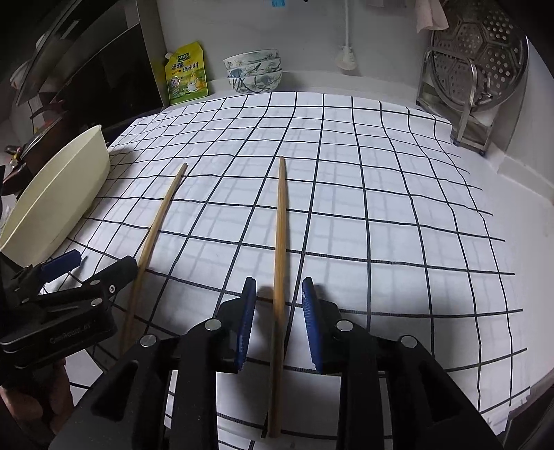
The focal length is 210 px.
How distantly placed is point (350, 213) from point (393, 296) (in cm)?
7.6

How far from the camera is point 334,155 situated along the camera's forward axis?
22.0 centimetres

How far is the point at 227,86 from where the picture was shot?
0.45m

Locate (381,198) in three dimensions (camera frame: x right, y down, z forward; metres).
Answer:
(0.093, -0.034, 0.175)

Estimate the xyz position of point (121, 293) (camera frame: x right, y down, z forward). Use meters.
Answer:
(-0.130, 0.047, 0.136)

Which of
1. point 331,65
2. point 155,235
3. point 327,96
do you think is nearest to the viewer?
point 155,235

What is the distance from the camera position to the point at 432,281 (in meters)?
0.12

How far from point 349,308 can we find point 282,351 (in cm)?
4.8

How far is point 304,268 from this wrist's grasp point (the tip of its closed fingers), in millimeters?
25

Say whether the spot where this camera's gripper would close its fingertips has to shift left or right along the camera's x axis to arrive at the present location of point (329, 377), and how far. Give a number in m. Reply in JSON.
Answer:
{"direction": "right", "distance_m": 0.027}

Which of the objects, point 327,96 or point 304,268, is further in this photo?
point 327,96

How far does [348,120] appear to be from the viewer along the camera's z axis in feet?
0.91

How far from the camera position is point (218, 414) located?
86 mm

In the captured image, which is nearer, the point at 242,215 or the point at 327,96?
the point at 242,215

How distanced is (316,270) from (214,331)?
0.09 meters

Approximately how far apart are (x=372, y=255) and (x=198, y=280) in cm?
12.5

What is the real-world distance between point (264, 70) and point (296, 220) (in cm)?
34.0

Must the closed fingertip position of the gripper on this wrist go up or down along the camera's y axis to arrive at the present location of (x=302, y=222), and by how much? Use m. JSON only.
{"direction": "up", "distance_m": 0.047}

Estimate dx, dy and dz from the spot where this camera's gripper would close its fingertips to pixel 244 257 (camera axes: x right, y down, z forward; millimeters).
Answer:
(-25, -22, 21)

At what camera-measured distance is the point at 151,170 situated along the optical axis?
243 millimetres

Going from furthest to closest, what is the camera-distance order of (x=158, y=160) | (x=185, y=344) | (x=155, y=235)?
(x=158, y=160) → (x=155, y=235) → (x=185, y=344)

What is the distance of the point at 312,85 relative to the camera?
41.5 centimetres

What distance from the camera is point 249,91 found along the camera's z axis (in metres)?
0.35

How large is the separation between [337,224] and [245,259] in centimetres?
7.5

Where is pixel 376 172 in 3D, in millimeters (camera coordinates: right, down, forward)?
(102, -66, 198)

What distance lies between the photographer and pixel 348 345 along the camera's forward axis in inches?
2.60

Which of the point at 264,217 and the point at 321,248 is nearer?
the point at 321,248
